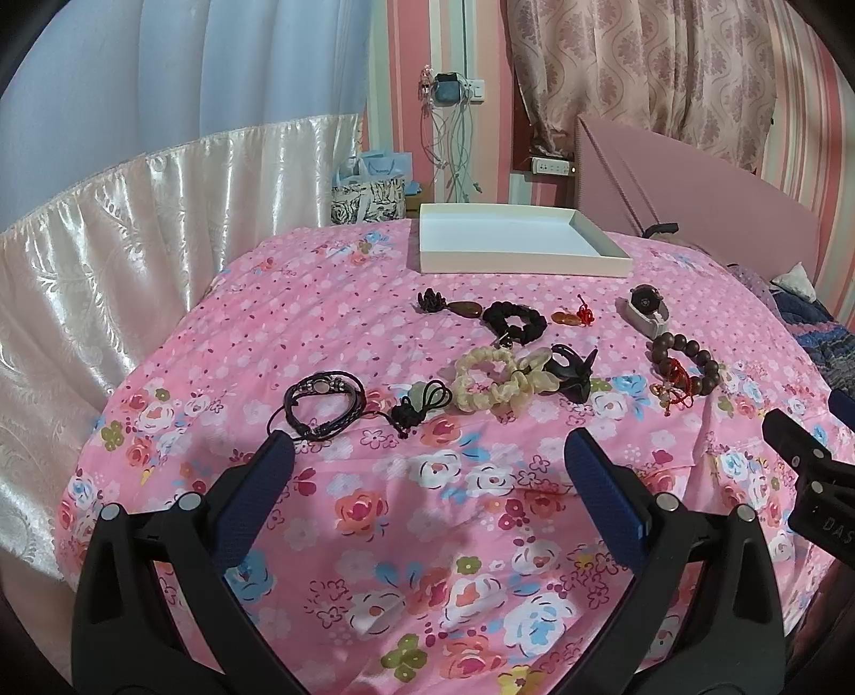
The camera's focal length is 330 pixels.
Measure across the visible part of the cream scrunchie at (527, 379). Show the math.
Real size ~ 8.5 cm
Edge pixels: (454, 379), (558, 379)
Apparent size = 558 - 454 = 104 px
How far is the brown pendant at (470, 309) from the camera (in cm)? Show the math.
Real size ~ 3.9 cm
Edge pixels: (449, 309), (483, 309)
Apparent size = 483 - 449 = 34 px
Depth = focal length * real size / apparent size = 330 * 3.9 / 34 = 37.9 cm
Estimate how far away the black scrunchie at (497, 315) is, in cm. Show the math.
Real size ~ 6.7 cm
Edge pixels: (482, 317), (542, 333)
Apparent size = sqrt((542 - 482)**2 + (333 - 317)**2) = 62 px
Depth = focal length * real size / apparent size = 330 * 6.7 / 62 = 35.7 cm
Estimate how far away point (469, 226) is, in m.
0.592
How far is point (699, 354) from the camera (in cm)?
29.0
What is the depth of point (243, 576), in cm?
14.5
